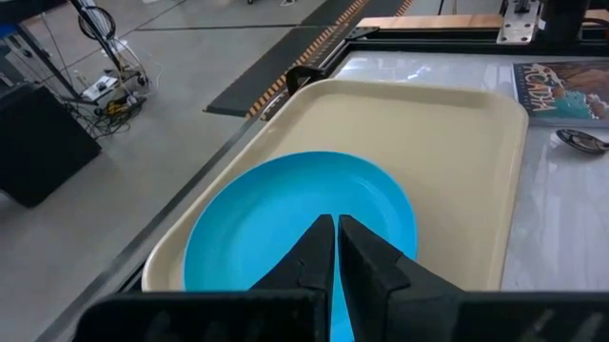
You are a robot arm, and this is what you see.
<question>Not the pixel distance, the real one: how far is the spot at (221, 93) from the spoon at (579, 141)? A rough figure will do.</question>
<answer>Approximately 2506 millimetres</answer>
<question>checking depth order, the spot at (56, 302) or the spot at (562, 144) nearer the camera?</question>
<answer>The spot at (562, 144)</answer>
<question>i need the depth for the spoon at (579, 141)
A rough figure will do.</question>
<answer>Approximately 357 millimetres</answer>
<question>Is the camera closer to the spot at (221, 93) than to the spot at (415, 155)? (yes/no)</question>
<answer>No</answer>
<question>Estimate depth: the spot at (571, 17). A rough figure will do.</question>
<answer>Approximately 469 millimetres</answer>
